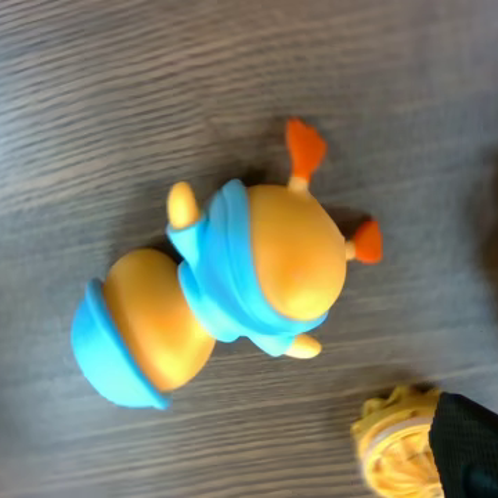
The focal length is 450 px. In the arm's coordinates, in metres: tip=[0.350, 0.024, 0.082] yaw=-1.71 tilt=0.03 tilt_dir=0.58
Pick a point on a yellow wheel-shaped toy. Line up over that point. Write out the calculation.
Yellow wheel-shaped toy: at (390, 430)
Spot straight below the gripper: (216, 295)
Error right in the image ≈ 0.073 m
Error up in the image ≈ -0.076 m
Image right, in the arm's axes = (cos(yaw), sin(yaw)) = (cos(-1.71), sin(-1.71)) = (-0.139, -0.990)
Image up, in the arm's axes = (-sin(yaw), cos(yaw)) = (0.990, -0.139)
Move = error right × image right + error up × image up = 0.073 × (-0.139, -0.990) + (-0.076) × (0.990, -0.139) = (-0.085, -0.062) m
New position = tip + move = (0.350, 0.024) + (-0.085, -0.062) = (0.265, -0.038) m
Distance to move = √((-0.085)² + (-0.062)²) = 0.105 m
Lined up to begin with (within 0.02 m)? 0.105 ≥ 0.02, so no
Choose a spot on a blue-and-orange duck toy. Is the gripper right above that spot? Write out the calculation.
Blue-and-orange duck toy: at (252, 288)
Spot straight below the gripper: (216, 295)
Error right in the image ≈ 0.011 m
Error up in the image ≈ 0.006 m
Image right, in the arm's axes = (cos(yaw), sin(yaw)) = (cos(-1.71), sin(-1.71)) = (-0.139, -0.990)
Image up, in the arm's axes = (-sin(yaw), cos(yaw)) = (0.990, -0.139)
Move = error right × image right + error up × image up = 0.011 × (-0.139, -0.990) + 0.006 × (0.990, -0.139) = (0.004, -0.012) m
New position = tip + move = (0.350, 0.024) + (0.004, -0.012) = (0.354, 0.012) m
Distance to move = √(0.004² + (-0.012)²) = 0.013 m
Lined up (within 0.02 m)? 0.013 < 0.02, so yes
